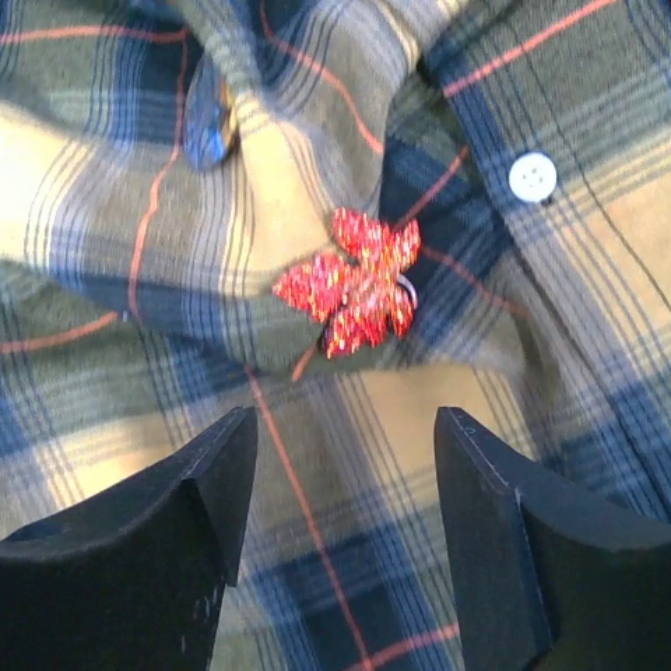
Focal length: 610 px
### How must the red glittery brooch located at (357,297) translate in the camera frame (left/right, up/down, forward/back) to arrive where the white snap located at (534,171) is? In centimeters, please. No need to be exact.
5 right, 3 up, 2 back

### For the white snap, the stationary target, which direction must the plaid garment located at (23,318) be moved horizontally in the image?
right

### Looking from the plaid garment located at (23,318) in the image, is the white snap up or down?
up

